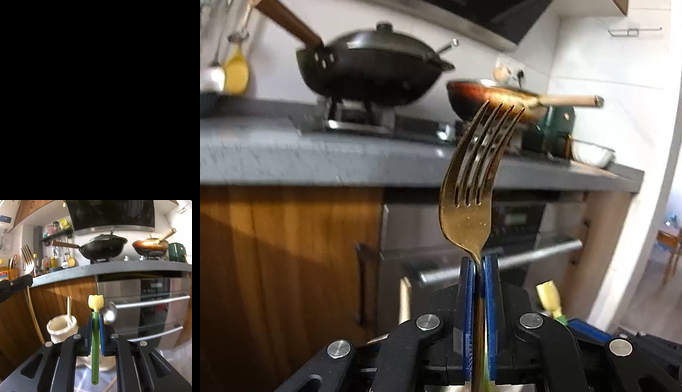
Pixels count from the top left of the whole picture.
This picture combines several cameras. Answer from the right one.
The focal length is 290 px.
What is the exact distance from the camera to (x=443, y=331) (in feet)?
0.253

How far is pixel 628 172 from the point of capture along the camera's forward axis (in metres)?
0.984

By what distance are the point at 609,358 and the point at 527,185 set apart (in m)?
0.488

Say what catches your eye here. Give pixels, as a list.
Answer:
- gold fork [473,184]

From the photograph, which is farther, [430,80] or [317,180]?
[430,80]

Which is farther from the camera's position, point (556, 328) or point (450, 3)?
point (450, 3)

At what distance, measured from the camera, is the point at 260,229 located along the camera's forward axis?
314 millimetres

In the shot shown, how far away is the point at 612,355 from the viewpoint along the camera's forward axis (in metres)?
0.056

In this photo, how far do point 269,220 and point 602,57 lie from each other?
137.9cm

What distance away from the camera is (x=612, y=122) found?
1.055 metres

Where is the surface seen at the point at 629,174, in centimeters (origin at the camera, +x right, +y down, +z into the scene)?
(75.4, -8.8, 98.2)

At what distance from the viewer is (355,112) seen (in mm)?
628

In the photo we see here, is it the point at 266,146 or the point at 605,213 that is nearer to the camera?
the point at 266,146

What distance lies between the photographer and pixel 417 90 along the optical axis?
0.596 metres

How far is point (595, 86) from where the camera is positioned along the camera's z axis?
1.111 metres

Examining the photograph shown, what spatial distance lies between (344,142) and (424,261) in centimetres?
24.2

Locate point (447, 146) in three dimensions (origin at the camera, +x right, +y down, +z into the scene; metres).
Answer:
(0.010, -0.087, 0.502)

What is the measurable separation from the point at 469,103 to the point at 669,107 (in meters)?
0.816
